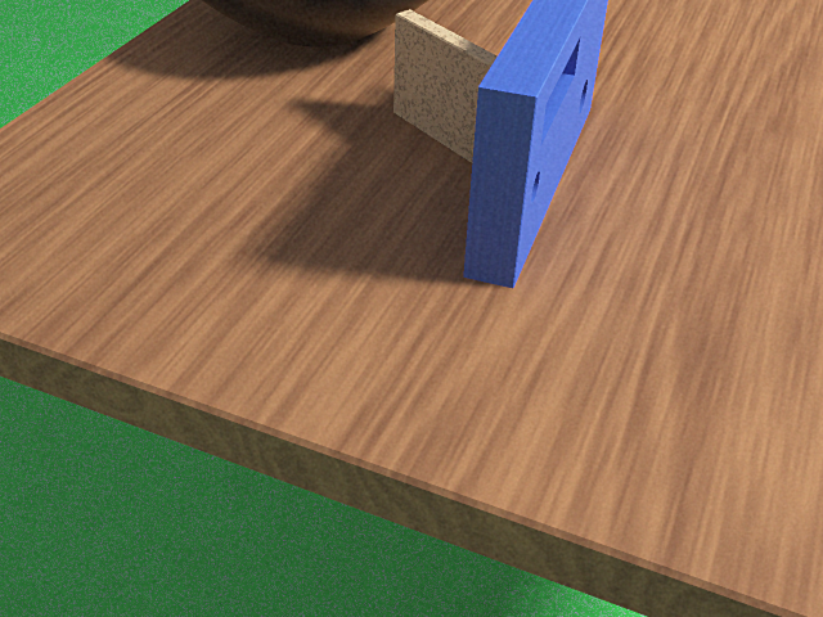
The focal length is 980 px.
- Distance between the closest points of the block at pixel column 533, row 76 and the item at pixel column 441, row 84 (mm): 8
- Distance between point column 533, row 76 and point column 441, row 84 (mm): 131
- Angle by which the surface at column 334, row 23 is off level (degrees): 46
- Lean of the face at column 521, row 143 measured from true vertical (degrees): 0
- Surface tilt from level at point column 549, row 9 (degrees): 0
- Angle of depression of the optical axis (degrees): 40
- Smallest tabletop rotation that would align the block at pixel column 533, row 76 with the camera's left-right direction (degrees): 71
